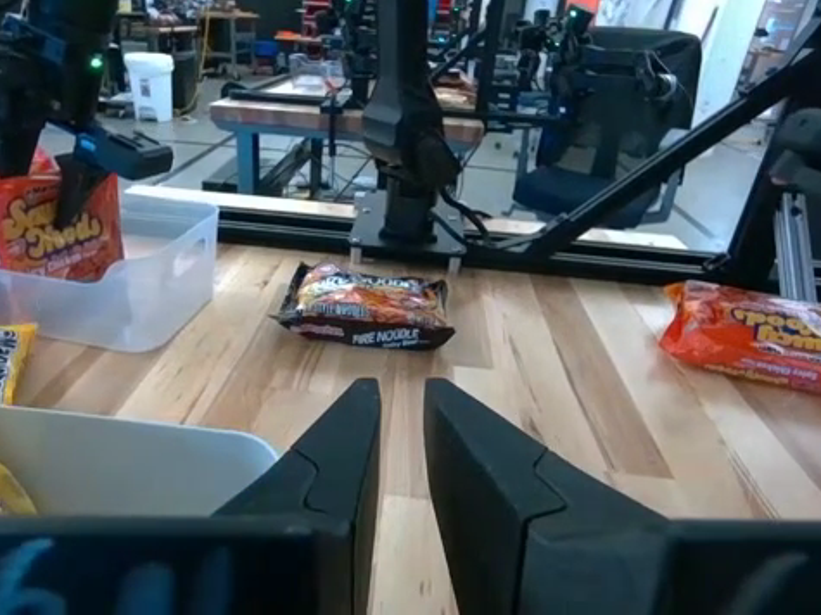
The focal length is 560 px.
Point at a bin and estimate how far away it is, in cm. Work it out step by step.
Pixel: (151, 64)
Edge pixels: (149, 52), (149, 118)
Apparent span = 118 − 52 = 66 px
Actual span ≈ 59.4 cm
Depth = focal length × actual span ÷ apparent span = 560 × 59.4 ÷ 66 = 504.0 cm
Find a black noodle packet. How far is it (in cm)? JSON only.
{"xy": [346, 306], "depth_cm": 45.1}
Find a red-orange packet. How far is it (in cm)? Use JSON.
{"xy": [761, 337], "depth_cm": 44.5}
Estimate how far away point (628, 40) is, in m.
1.615
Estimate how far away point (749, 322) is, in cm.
46.1
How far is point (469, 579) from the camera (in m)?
0.079
